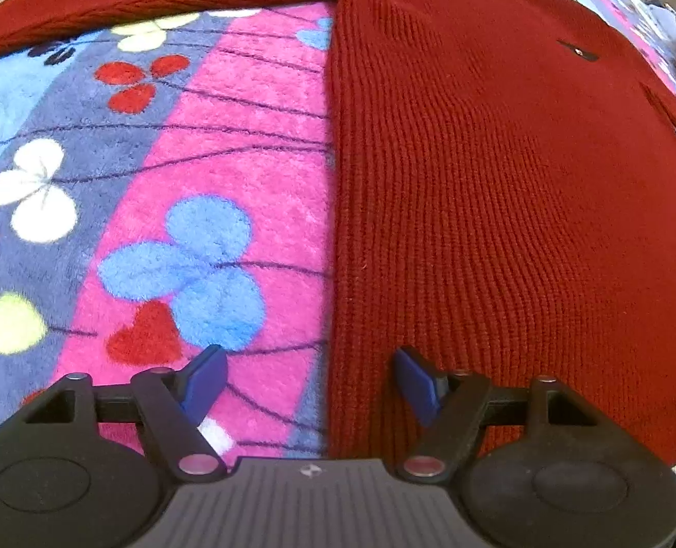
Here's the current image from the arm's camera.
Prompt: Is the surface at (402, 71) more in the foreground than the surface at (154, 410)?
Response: no

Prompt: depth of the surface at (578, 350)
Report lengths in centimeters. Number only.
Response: 17.4

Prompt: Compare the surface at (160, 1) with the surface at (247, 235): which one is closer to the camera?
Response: surface at (247, 235)

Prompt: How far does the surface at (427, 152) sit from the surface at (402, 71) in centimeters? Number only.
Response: 7.2

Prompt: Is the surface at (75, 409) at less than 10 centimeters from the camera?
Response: yes

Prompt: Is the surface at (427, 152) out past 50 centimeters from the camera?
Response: no

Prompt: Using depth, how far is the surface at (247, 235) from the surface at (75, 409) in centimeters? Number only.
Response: 11.7

